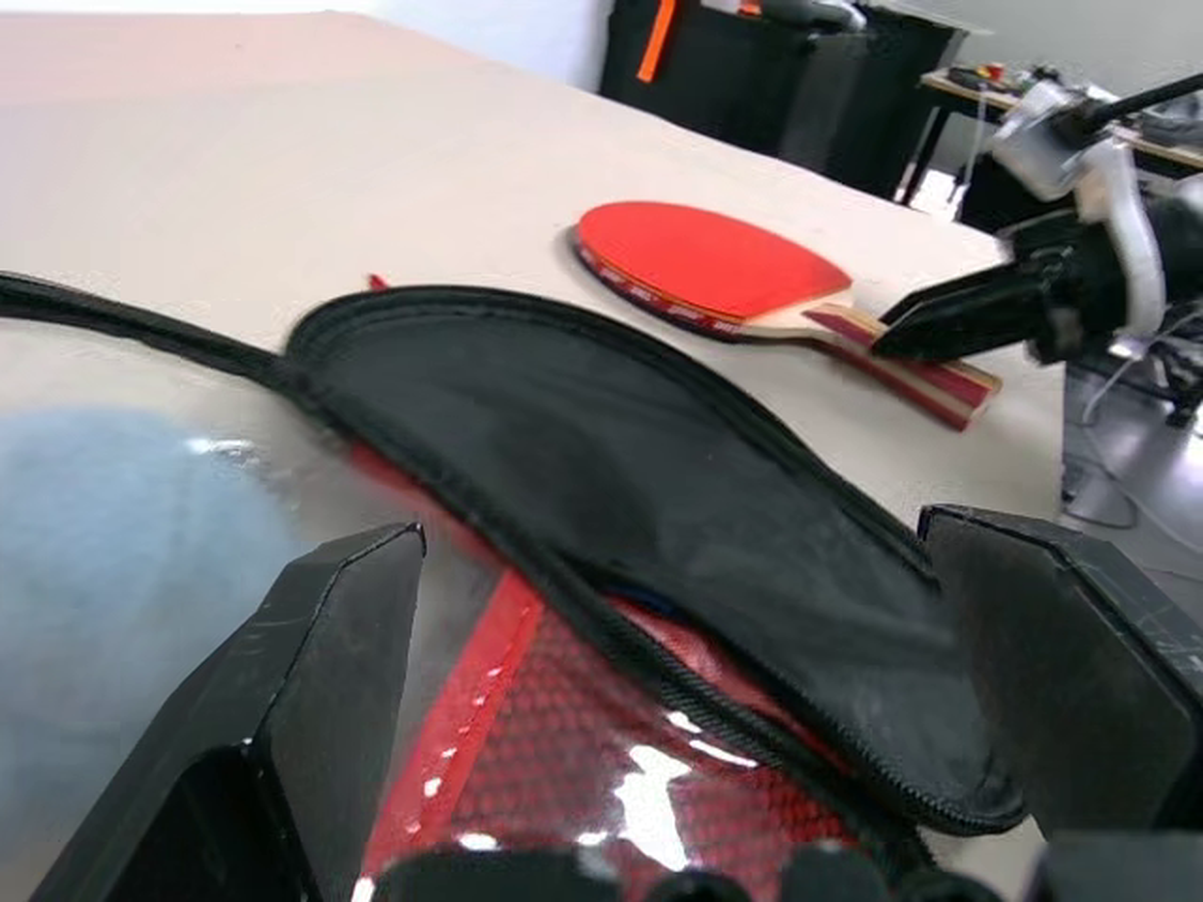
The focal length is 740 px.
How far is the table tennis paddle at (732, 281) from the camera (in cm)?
37.8
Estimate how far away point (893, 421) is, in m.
0.330
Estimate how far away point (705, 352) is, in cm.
34.2
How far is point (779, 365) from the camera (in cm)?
34.4
